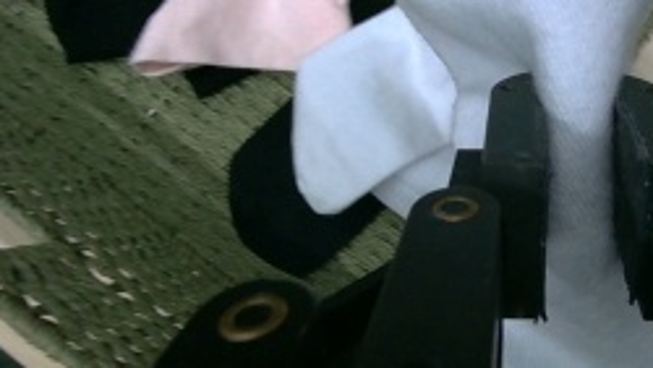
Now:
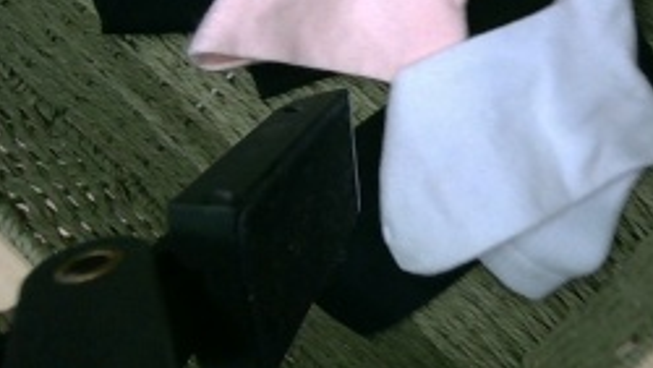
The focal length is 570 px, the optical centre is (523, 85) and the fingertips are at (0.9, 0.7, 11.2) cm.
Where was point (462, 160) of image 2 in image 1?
[351, 119]
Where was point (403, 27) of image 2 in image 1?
[301, 27]
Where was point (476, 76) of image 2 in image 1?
[360, 55]
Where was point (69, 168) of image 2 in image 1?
[50, 170]
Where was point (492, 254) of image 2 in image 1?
[382, 188]
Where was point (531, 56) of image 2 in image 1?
[402, 34]
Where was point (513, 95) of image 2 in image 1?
[389, 66]
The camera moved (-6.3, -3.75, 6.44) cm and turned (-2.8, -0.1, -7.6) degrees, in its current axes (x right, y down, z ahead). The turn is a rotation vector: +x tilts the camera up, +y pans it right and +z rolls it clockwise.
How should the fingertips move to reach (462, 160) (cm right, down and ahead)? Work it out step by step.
Match in image 1: (351, 119)
Lens distortion: small
Corrected for the turn = (351, 119) rotated by (2.8, 0.1, 7.6) degrees = (351, 68)
Shift in x = 351 - 462 = -111 px
Pixels from centre = 351 - 523 = -172 px
Depth = (focal length · move right - pixels from centre · move ahead) / shift = (570 · (-6.3) - (-172) · 6.44) / (-111) = (-3591 - (-1107.68)) / (-111) = -2483.32 / (-111) = 22.4 cm
Right of the camera = (x - centre x) · depth / focal length = (462 - 523) · 22.4 / 570 = -2.4 cm
Down from the camera = (y - centre y) · depth / focal length = (160 - 85) · 22.4 / 570 = 2.9 cm
Offset = (right, down, depth) - fingertips = (-2.4, 2.9, 22.4) - (0.9, 0.7, 11.2) = (-3.3, 2.2, 11.2) cm
Would closing now pinch that exact spot? no
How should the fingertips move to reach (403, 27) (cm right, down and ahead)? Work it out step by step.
Match in image 1: (301, 27)
Lens distortion: small
Corrected for the turn = (301, 27) rotated by (2.8, 0.1, 7.6) degrees = (312, -30)
Shift in x = 312 - 403 = -91 px
Pixels from centre = 312 - 523 = -211 px
Depth = (focal length · move right - pixels from centre · move ahead) / shift = (570 · (-6.3) - (-211) · 6.44) / (-91) = (-3591 - (-1358.84)) / (-91) = -2232.16 / (-91) = 24.5 cm
Right of the camera = (x - centre x) · depth / focal length = (403 - 523) · 24.5 / 570 = -5.2 cm
Down from the camera = (y - centre y) · depth / focal length = (27 - 85) · 24.5 / 570 = -2.5 cm
Offset = (right, down, depth) - fingertips = (-5.2, -2.5, 24.5) - (0.9, 0.7, 11.2) = (-6.1, -3.2, 13.3) cm
Would closing now pinch that exact spot? no
